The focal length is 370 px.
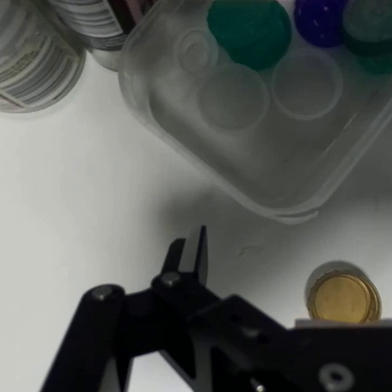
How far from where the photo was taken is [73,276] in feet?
0.717

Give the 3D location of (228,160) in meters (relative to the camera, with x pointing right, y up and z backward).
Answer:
(0.019, 0.021, -0.216)

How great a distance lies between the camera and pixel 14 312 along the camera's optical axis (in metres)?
0.220

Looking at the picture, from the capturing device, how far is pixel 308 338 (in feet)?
0.272

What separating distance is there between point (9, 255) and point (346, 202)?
0.195 meters

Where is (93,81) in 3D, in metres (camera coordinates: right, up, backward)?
(-0.059, 0.066, -0.224)

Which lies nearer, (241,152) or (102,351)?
(102,351)

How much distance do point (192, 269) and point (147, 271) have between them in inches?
3.94

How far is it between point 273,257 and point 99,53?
5.74 inches

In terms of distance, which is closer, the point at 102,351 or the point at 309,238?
the point at 102,351

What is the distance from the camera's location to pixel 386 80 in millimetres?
211

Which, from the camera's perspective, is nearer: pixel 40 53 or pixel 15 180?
pixel 40 53

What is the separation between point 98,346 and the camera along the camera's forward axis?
3.50 inches

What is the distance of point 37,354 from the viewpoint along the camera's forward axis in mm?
218

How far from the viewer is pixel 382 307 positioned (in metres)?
0.206

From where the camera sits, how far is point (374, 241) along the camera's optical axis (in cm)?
20.8
